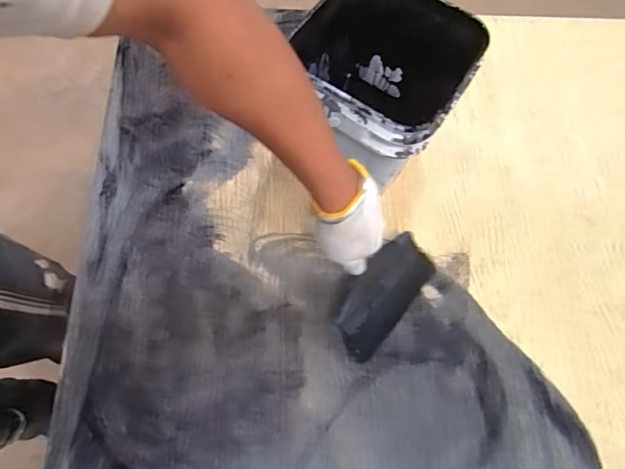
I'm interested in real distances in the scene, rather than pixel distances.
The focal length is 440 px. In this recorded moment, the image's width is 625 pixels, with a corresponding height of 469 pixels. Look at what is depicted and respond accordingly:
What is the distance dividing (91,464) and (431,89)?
0.678m

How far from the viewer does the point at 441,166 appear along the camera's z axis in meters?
0.710

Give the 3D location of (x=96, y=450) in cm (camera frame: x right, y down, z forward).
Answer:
(-26.1, 26.0, 51.1)

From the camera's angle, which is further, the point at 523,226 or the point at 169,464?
the point at 523,226

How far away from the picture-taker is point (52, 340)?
2.324 feet

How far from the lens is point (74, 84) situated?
1436 mm

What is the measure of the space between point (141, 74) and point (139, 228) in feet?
0.902

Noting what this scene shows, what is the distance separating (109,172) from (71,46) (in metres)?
1.072

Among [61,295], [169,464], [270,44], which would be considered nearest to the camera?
[270,44]

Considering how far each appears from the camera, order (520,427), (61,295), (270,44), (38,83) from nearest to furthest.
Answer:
(270,44)
(520,427)
(61,295)
(38,83)

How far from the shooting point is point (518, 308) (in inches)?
25.13

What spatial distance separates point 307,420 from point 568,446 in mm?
326

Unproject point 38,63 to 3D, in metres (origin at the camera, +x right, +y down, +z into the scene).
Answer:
(-0.936, -0.585, 1.429)

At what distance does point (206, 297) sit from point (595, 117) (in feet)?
2.282

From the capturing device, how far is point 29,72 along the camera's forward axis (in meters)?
1.427

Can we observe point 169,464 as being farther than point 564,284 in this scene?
No

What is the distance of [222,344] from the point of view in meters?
0.575

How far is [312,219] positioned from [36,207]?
1151mm

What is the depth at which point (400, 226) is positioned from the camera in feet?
2.175

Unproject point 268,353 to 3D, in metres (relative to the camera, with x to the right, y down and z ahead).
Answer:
(-0.059, 0.157, 0.576)

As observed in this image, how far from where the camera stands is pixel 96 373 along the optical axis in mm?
541

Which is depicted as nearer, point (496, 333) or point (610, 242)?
point (496, 333)

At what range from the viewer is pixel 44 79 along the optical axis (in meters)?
1.434
